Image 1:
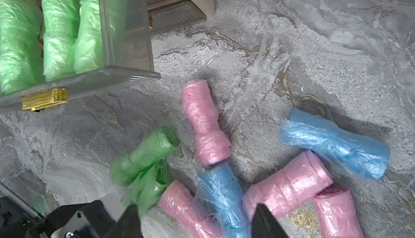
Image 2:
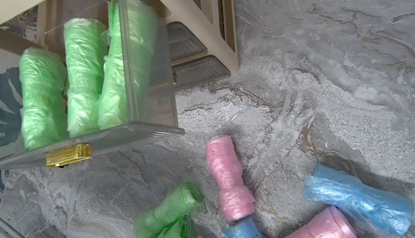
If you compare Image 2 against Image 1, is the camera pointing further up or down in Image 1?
down

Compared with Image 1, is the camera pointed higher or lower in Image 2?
higher

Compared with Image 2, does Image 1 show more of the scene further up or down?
down

